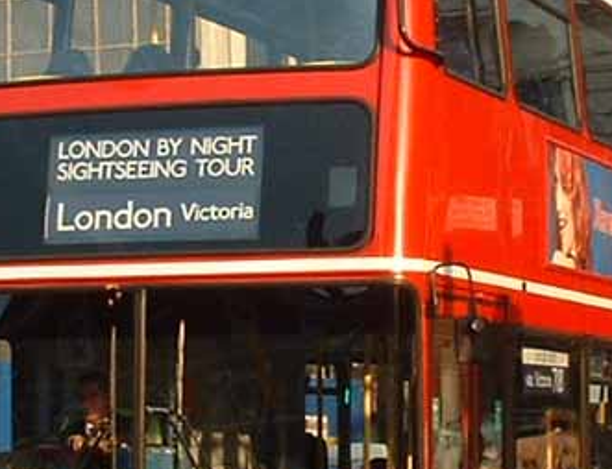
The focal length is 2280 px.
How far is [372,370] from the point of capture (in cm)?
1024

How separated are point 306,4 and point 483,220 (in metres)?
1.46

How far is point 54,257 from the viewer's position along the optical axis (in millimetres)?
10794

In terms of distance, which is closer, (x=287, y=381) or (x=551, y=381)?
(x=287, y=381)

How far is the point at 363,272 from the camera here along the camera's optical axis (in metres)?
10.2

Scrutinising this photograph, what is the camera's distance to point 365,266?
404 inches

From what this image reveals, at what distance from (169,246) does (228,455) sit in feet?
3.39

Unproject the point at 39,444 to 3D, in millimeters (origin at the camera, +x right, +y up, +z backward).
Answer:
(-1240, -979, -10665)

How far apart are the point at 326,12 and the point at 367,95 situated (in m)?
0.49

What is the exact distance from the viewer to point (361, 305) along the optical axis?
10284mm

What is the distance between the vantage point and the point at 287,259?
34.0 ft

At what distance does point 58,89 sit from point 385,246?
1.88m

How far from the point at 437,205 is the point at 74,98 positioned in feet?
5.95

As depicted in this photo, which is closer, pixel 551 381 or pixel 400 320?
pixel 400 320

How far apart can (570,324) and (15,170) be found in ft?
11.4

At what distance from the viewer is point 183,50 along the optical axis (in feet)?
35.9

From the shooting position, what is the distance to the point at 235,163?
417 inches

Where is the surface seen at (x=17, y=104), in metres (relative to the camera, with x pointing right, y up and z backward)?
(-1.38, 0.62, -11.06)

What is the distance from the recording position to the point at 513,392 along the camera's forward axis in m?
11.7

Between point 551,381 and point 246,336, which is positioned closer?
point 246,336

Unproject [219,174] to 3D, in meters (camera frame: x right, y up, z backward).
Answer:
(-0.40, 0.28, -10.62)
